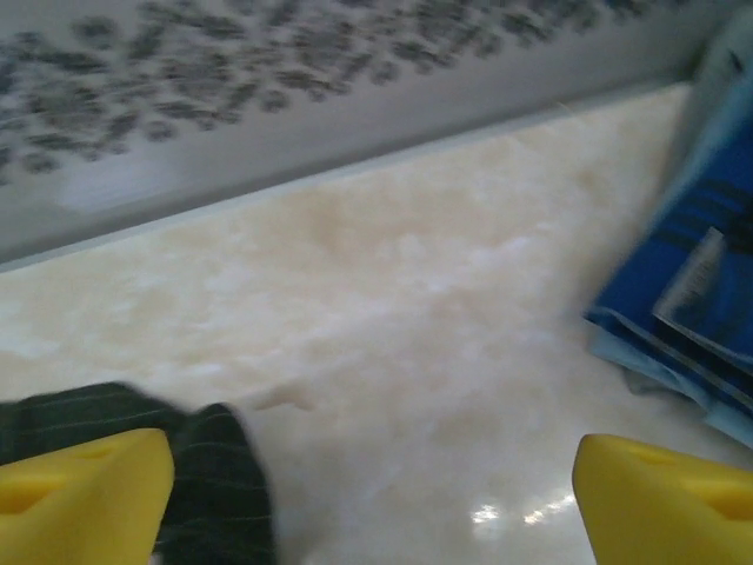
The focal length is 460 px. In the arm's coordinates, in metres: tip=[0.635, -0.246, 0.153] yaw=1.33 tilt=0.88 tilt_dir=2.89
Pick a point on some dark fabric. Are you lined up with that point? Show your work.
Dark fabric: pixel (59, 420)
Spot straight below the gripper: (368, 478)
Gap right in the picture ≈ -0.145 m
Gap up in the picture ≈ 0.023 m
Picture right, in the arm's axes = (cos(yaw), sin(yaw)) = (cos(1.33), sin(1.33)) = (0.238, 0.971)
Picture up, in the arm's axes = (-sin(yaw), cos(yaw)) = (-0.971, 0.238)
Move = gap right × picture right + gap up × picture up = -0.145 × (0.238, 0.971) + 0.023 × (-0.971, 0.238) = (-0.057, -0.135) m
Goal = tip + move = (0.635, -0.246) + (-0.057, -0.135) = (0.578, -0.381) m
Length of the move = √((-0.057)² + (-0.135)²) = 0.147 m
Lined up (within 0.02 m)? 0.147 ≥ 0.02, so no
